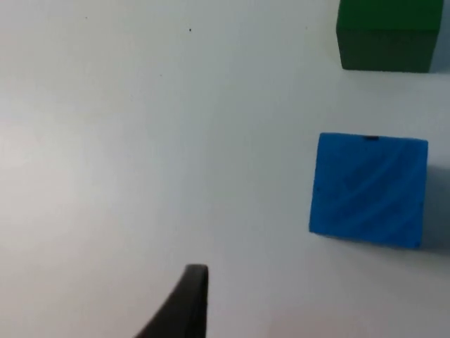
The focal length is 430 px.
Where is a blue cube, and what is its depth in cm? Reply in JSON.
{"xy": [369, 189], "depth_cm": 20.2}
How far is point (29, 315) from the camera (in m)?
0.313
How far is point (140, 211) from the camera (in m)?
0.302
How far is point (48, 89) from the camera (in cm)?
35.3
